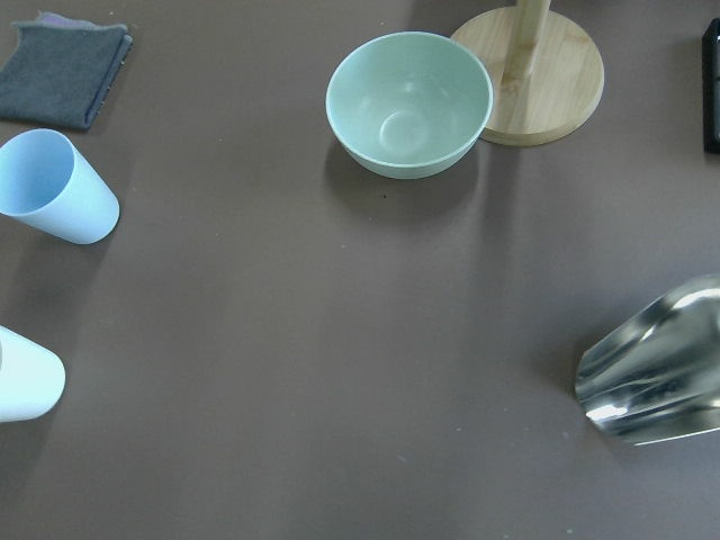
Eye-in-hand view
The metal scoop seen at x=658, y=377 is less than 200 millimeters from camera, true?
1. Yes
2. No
2.
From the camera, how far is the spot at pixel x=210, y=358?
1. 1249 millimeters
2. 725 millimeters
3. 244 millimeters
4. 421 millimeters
4.
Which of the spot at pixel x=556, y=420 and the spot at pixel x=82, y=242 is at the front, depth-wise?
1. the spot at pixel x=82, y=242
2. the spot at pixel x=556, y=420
2.
